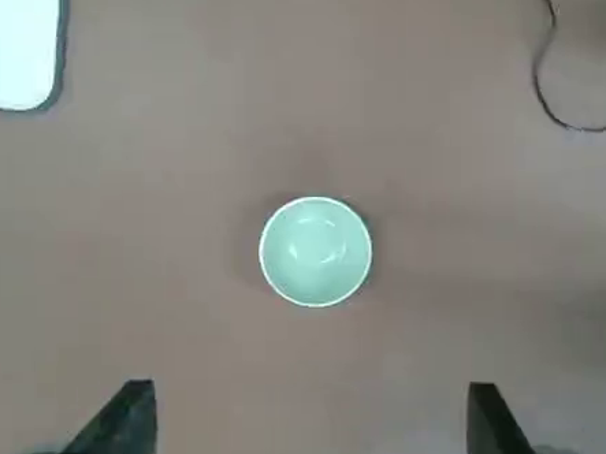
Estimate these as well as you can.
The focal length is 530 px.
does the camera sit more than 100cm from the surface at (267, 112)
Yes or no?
No.
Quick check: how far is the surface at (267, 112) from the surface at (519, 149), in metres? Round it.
~0.29m.
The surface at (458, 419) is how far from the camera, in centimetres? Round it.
~65cm.
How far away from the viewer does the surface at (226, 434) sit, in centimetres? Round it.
~66cm.
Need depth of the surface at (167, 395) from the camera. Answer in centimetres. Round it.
~66cm.
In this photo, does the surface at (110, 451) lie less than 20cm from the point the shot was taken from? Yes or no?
Yes.
